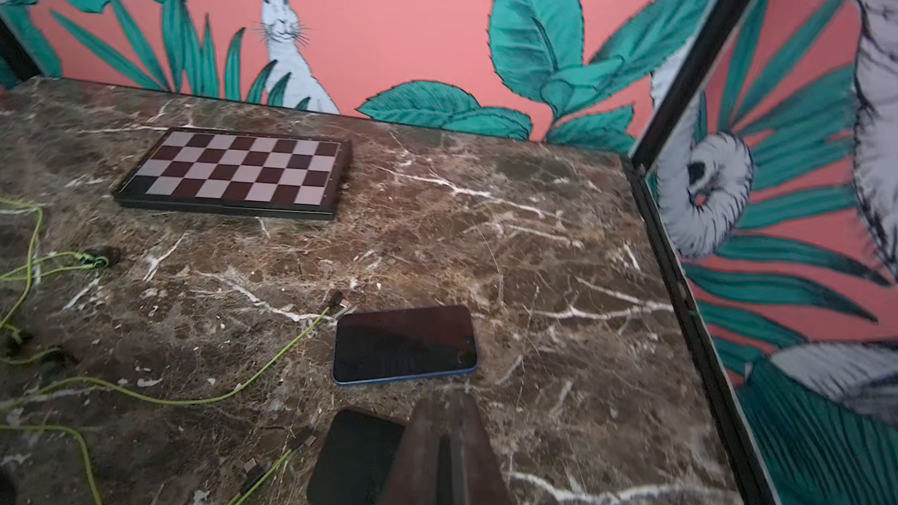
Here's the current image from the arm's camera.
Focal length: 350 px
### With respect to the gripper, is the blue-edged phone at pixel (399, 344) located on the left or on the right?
Left

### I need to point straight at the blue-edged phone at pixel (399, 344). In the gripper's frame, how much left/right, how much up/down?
Left 46 mm, down 189 mm

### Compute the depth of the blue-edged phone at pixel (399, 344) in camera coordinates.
Approximately 365 mm

